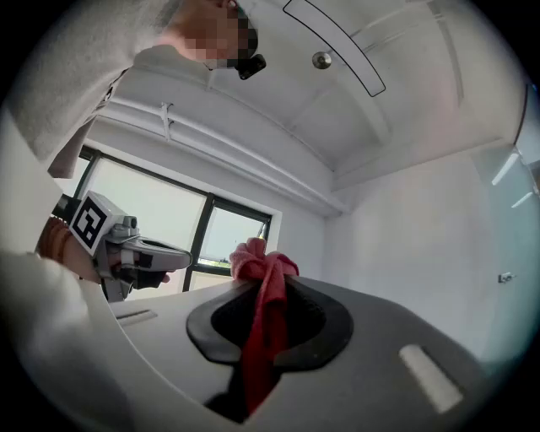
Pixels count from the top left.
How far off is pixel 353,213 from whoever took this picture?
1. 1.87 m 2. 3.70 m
1
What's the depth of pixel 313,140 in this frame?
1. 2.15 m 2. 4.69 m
1
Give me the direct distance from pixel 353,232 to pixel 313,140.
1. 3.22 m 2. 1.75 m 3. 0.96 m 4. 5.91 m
2
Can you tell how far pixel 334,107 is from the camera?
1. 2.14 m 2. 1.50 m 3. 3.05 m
2
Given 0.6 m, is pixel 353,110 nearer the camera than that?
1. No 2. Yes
1
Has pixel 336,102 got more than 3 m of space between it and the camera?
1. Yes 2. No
2
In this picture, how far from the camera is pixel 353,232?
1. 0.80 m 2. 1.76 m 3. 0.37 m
2
